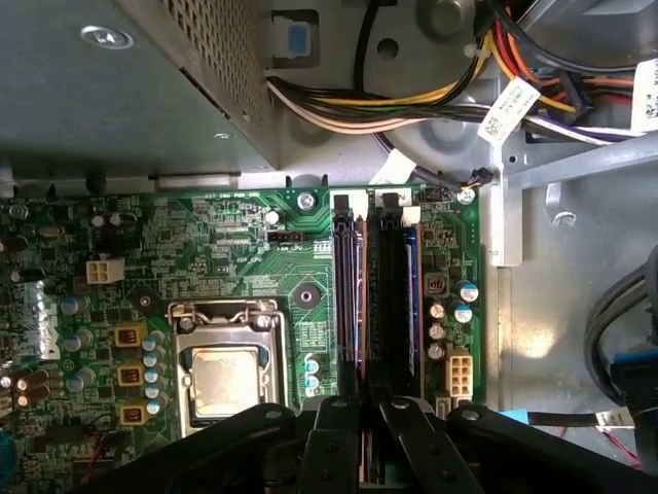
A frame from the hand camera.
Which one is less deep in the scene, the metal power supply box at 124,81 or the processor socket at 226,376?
The metal power supply box is closer.
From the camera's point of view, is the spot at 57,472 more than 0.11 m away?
yes
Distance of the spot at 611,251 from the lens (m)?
About 0.203 m.
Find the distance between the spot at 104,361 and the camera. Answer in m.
Its depth is about 0.190 m.
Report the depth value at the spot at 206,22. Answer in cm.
Roughly 8.5 cm from the viewpoint.
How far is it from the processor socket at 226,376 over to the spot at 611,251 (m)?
Best guess: 0.198 m.
